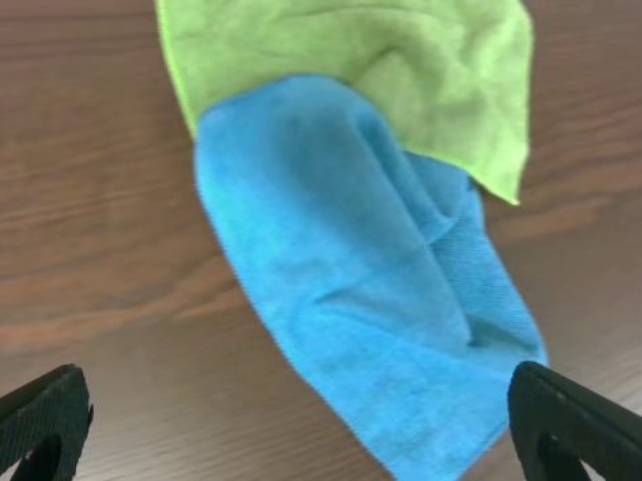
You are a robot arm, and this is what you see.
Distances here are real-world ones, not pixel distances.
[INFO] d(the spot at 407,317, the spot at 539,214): 0.144 meters
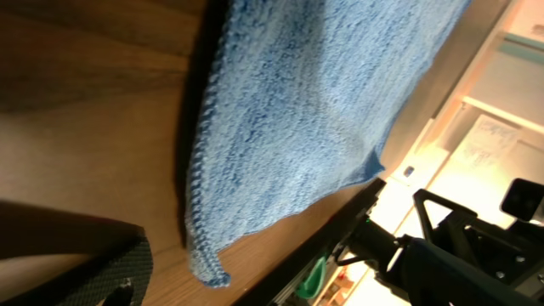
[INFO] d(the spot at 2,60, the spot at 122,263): 0.059 meters
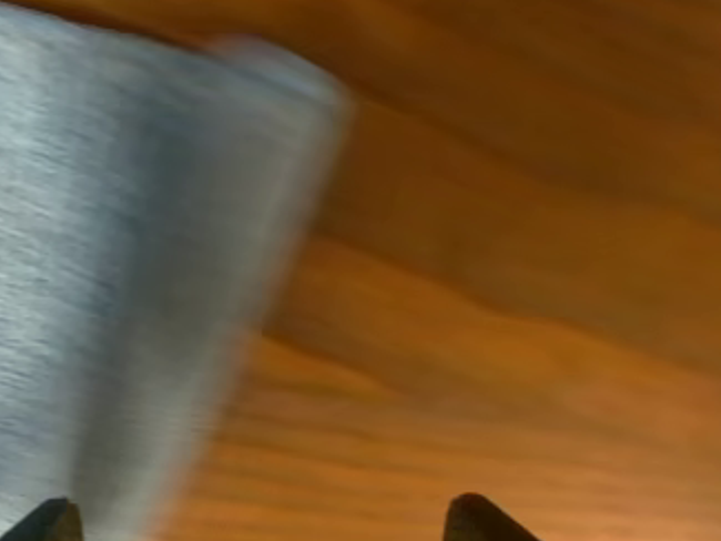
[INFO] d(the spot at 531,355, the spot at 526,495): 0.032 meters
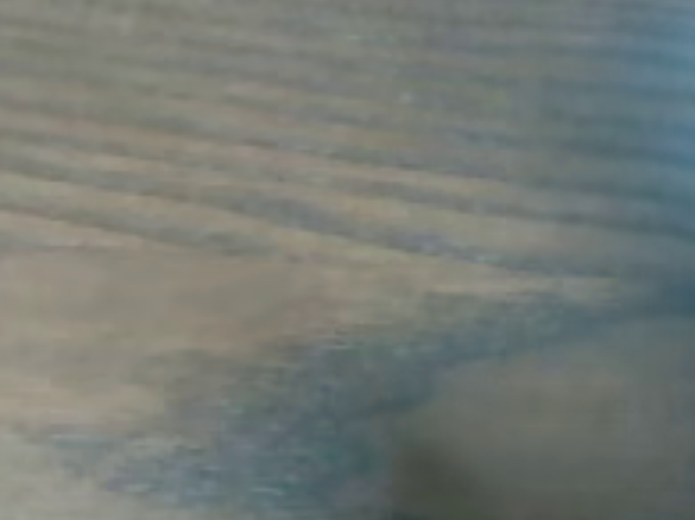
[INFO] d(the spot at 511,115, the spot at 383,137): 0.025 meters
